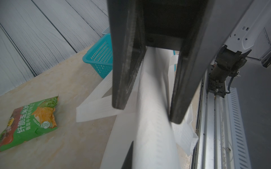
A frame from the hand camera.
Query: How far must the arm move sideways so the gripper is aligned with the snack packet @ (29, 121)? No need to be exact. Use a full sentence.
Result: The lateral move that lines the hand up with the snack packet @ (29, 121) is 31 centimetres to the left.
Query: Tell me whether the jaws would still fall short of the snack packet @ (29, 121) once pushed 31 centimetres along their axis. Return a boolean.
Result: False
